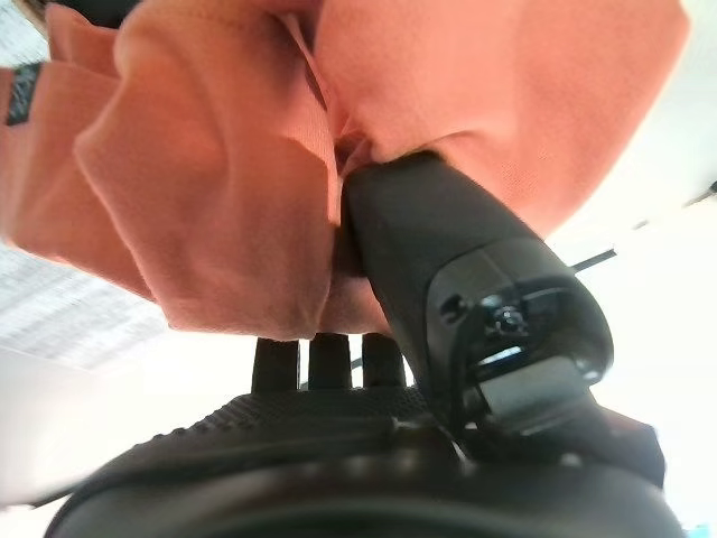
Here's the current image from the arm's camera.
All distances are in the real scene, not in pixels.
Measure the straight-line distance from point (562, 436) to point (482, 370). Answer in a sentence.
A straight line from point (562, 436) to point (482, 370) would be 1.3cm long.

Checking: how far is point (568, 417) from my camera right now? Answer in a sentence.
Point (568, 417) has a depth from the camera of 4.7cm.

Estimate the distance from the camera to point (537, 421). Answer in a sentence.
From where the picture was taken, point (537, 421) is about 4.7cm away.

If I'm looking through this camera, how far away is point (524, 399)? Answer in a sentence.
The estimated depth of point (524, 399) from the camera is 4.8cm.

